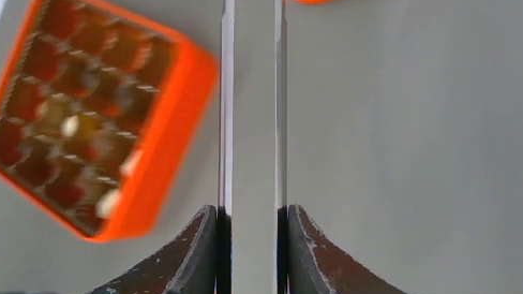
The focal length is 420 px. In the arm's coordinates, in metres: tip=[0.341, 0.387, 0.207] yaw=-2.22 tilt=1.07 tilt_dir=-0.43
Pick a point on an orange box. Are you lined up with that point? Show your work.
Orange box: at (101, 97)
Where the gripper would land if lowered vertically: (348, 220)
Error right in the image ≈ -0.207 m
Error up in the image ≈ 0.106 m
Image right, in the arm's axes = (cos(yaw), sin(yaw)) = (cos(-2.22), sin(-2.22)) = (-0.605, -0.797)
Image up, in the arm's axes = (-sin(yaw), cos(yaw)) = (0.797, -0.605)
Move = error right × image right + error up × image up = -0.207 × (-0.605, -0.797) + 0.106 × (0.797, -0.605) = (0.210, 0.101) m
New position = tip + move = (0.341, 0.387) + (0.210, 0.101) = (0.551, 0.488) m
Length of the move = √(0.210² + 0.101²) = 0.233 m
Lined up (within 0.02 m)? 0.233 ≥ 0.02, so no
